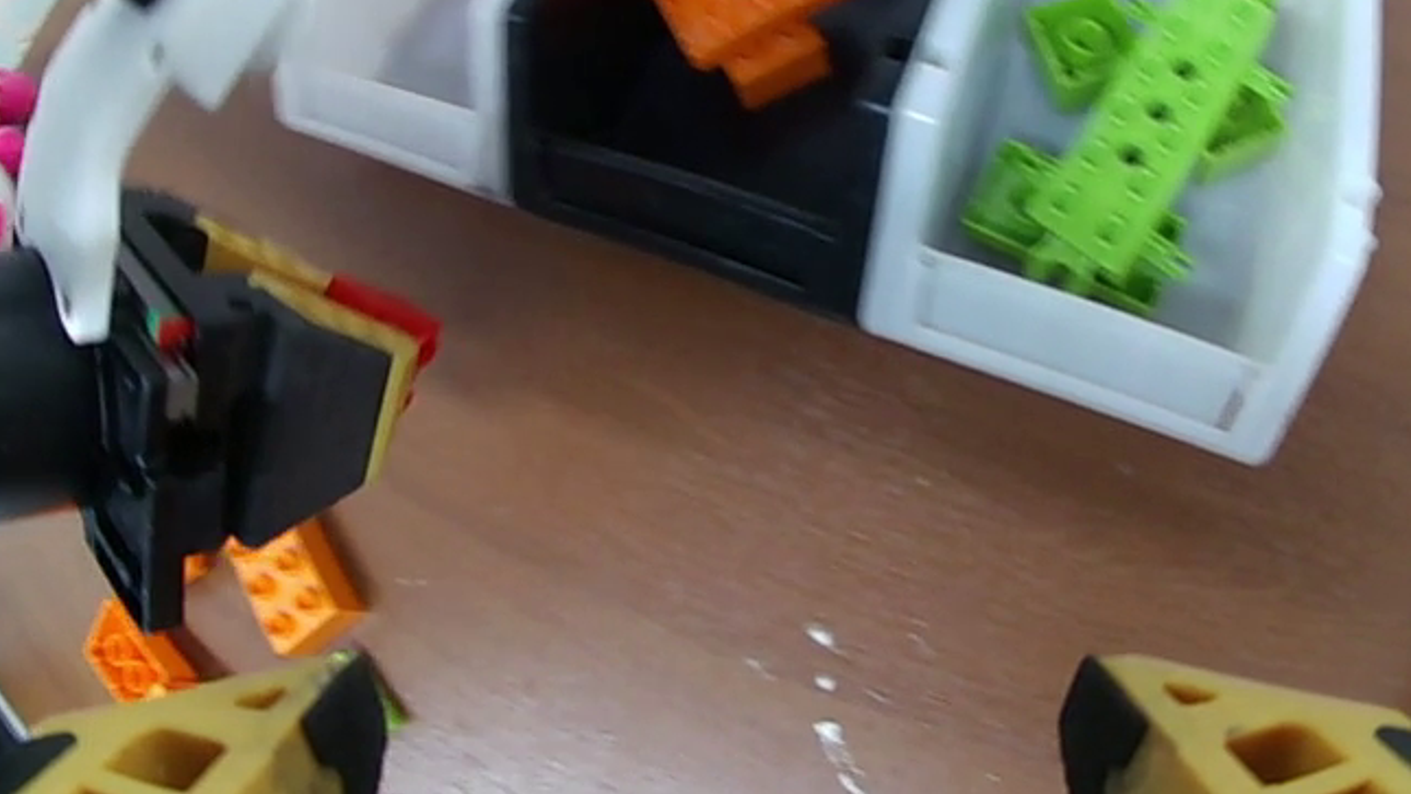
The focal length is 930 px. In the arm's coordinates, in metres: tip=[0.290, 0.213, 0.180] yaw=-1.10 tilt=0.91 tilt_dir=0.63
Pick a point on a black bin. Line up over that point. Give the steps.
Black bin: at (646, 176)
Spot straight below the gripper: (874, 671)
Offset right in the picture ≈ -0.054 m
Offset up in the picture ≈ 0.138 m
Picture right, in the arm's axes = (cos(yaw), sin(yaw)) = (cos(-1.10), sin(-1.10)) = (0.454, -0.891)
Picture up, in the arm's axes = (-sin(yaw), cos(yaw)) = (0.891, 0.454)
Move = offset right × picture right + offset up × picture up = -0.054 × (0.454, -0.891) + 0.138 × (0.891, 0.454) = (0.098, 0.111) m
Goal = tip + move = (0.290, 0.213) + (0.098, 0.111) = (0.388, 0.324) m
Distance to move = √(0.098² + 0.111²) = 0.148 m
Already lined up (within 0.02 m)? 0.148 ≥ 0.02, so no
